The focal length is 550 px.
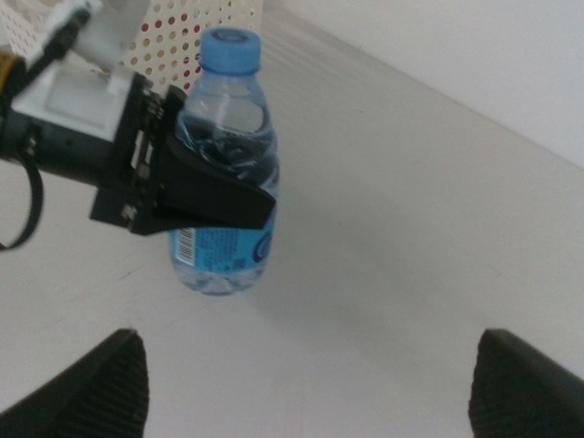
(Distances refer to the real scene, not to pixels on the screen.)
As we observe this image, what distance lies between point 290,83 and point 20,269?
0.388 metres

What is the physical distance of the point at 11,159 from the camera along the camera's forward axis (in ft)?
0.882

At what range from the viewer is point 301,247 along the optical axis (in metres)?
0.482

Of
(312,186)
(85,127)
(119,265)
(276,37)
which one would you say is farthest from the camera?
(276,37)

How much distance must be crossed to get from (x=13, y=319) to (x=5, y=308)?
0.013 metres

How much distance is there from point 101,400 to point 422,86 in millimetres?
673

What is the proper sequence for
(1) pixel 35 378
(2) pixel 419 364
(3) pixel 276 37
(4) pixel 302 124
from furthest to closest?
(3) pixel 276 37 → (4) pixel 302 124 → (2) pixel 419 364 → (1) pixel 35 378

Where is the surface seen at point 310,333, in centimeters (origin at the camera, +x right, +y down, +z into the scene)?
(1.4, 8.7, 41.8)

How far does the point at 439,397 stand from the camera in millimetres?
389

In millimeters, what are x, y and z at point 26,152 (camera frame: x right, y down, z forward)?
(-128, -32, 265)

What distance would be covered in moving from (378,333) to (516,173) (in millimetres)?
269

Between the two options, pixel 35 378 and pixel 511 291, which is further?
pixel 511 291

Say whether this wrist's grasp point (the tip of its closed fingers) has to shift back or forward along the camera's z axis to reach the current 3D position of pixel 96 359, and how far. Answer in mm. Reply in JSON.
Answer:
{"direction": "back", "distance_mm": 21}

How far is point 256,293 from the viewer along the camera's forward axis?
44.2 centimetres

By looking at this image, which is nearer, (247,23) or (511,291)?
(511,291)

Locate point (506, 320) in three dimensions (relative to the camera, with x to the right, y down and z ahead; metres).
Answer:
(0.171, 0.081, 0.442)

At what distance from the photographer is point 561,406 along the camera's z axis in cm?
8.6

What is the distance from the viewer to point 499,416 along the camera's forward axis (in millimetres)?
107

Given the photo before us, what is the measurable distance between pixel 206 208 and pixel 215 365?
0.147 m

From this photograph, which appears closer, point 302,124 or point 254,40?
point 254,40

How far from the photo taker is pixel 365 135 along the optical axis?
0.614m

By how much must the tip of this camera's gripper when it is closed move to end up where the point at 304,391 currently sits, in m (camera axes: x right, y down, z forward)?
(0.004, 0.088, 0.265)

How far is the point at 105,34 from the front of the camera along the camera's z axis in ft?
0.848

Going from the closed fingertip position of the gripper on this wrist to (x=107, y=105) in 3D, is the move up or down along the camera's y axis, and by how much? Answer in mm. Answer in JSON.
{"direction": "up", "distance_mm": 87}

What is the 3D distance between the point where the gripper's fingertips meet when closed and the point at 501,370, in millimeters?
37

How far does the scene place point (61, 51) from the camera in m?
0.252

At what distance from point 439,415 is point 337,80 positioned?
44.7 centimetres
